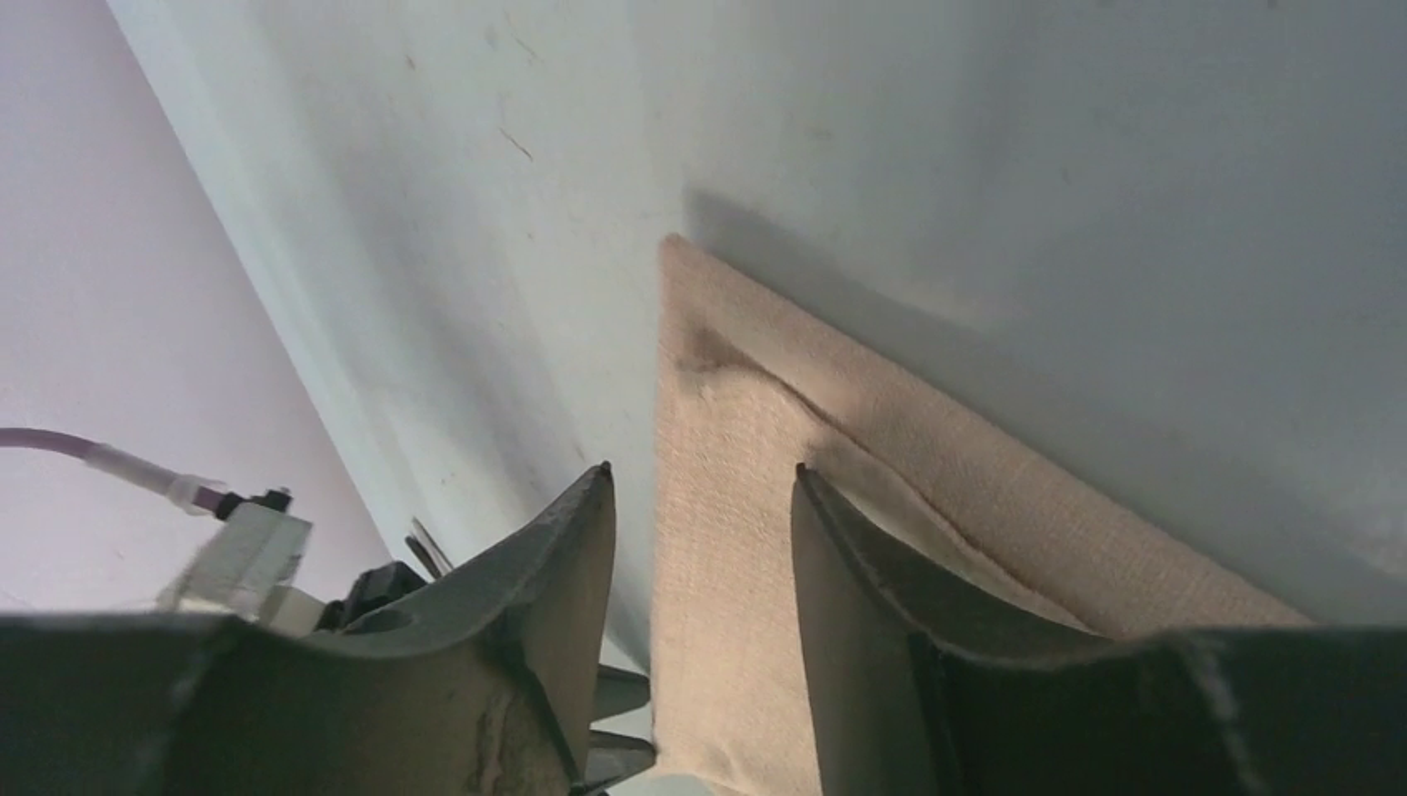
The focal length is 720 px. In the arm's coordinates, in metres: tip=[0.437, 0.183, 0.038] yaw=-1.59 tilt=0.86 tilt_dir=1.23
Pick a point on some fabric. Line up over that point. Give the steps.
Fabric: at (783, 397)
Where the gripper would land: (752, 447)
Offset right in the image ≈ 0.008 m
Offset up in the image ≈ 0.018 m
Image right, in the arm's axes = (cos(yaw), sin(yaw)) = (cos(-1.59), sin(-1.59)) = (-0.019, -1.000)
Image up, in the arm's axes = (-sin(yaw), cos(yaw)) = (1.000, -0.019)
Move = offset right * image right + offset up * image up = 0.008 * (-0.019, -1.000) + 0.018 * (1.000, -0.019) = (0.018, -0.008) m
Target = tip + move = (0.437, 0.183) + (0.018, -0.008) = (0.455, 0.175) m
Distance to move = sqrt(0.018^2 + (-0.008)^2) = 0.01970 m
Lined up already (within 0.02 m)? 0.01970 < 0.02, so yes
